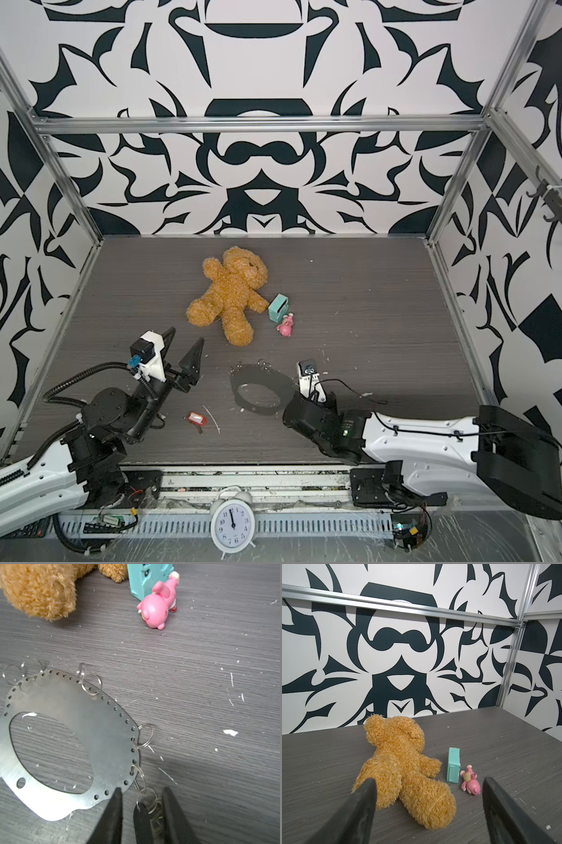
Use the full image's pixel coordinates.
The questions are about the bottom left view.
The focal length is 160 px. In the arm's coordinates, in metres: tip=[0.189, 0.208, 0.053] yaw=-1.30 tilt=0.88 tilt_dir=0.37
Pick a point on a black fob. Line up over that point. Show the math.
Black fob: pixel (142, 821)
Spot straight below the gripper: (148, 789)
Offset right in the image ≈ -0.004 m
Offset up in the image ≈ -0.021 m
Image right, in the arm's axes = (cos(yaw), sin(yaw)) = (cos(-1.30), sin(-1.30)) = (0.267, -0.964)
Image up, in the arm's axes = (-sin(yaw), cos(yaw)) = (0.964, 0.267)
Move = offset right × image right + offset up × image up = -0.004 × (0.267, -0.964) + (-0.021) × (0.964, 0.267) = (-0.021, -0.002) m
Target = tip + move = (0.189, 0.208) + (-0.021, -0.002) = (0.168, 0.206) m
Length of the move = √((-0.021)² + (-0.002)²) = 0.021 m
Lined up already (within 0.02 m)? 0.021 ≥ 0.02, so no
